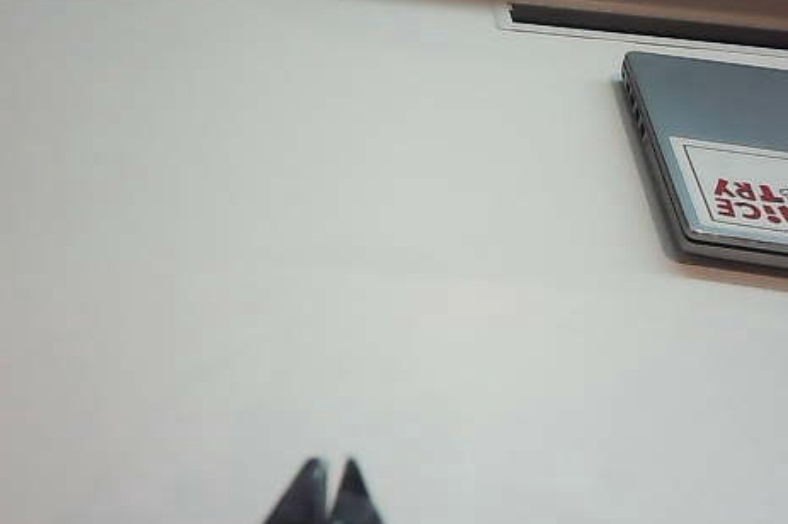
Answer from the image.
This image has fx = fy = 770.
fingers to the laptop how far
[cm] Answer: 41.1
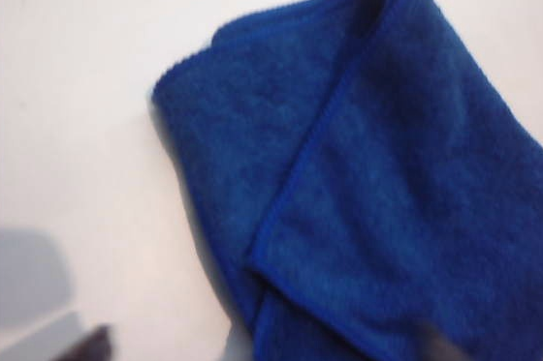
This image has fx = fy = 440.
fingers to the blue rag how far
[cm] Answer: 9.2
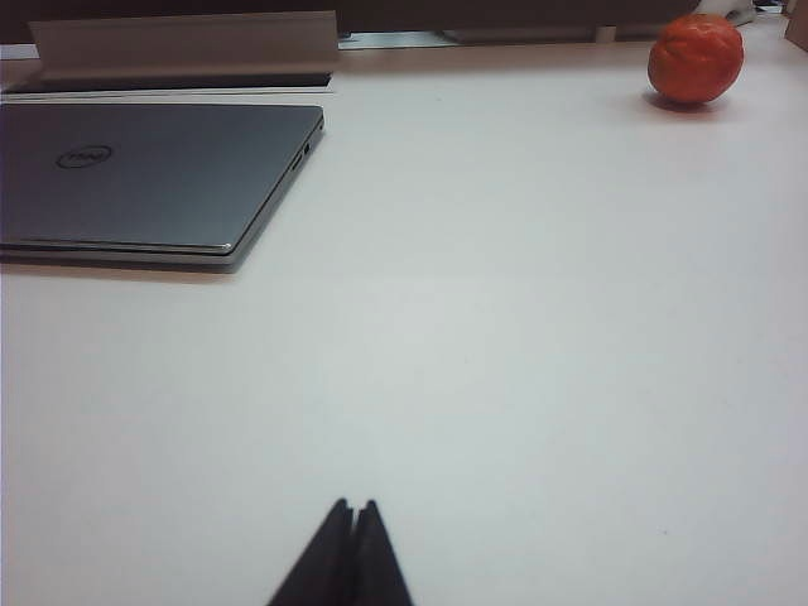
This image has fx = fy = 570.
fingers to the small round logo how far
[cm] Answer: 44.9
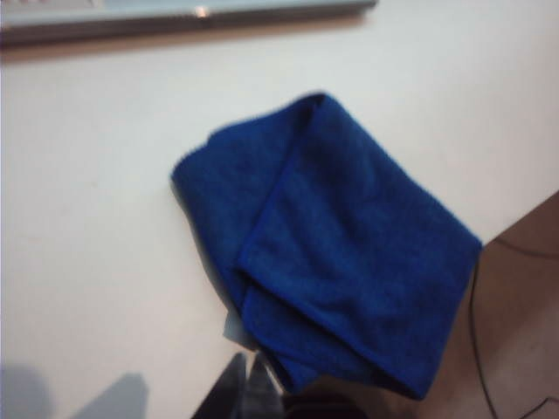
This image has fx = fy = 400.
fingers to the blue rag how far
[cm] Answer: 15.0
